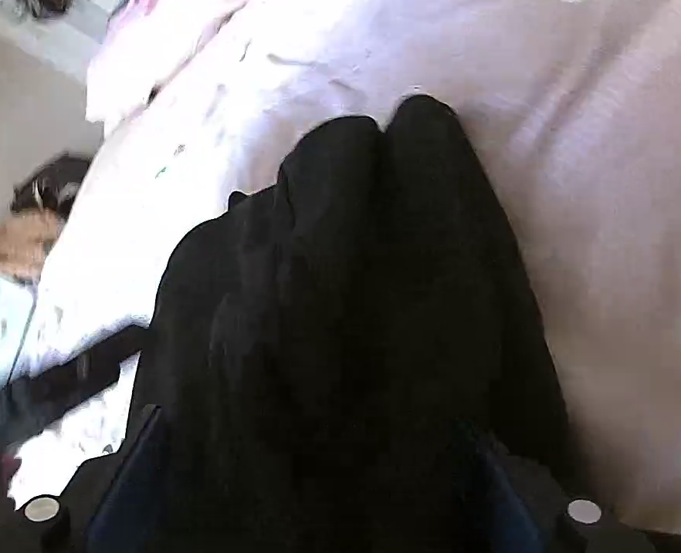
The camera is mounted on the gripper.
Checking the surface at x=140, y=26 against the surface at x=384, y=224, the one with less depth is the surface at x=384, y=224.
Subtracting the depth of the surface at x=389, y=351 from that of the surface at x=547, y=259 gives 26 millimetres.
From where the picture was taken, the surface at x=614, y=55 is about 169 millimetres away.
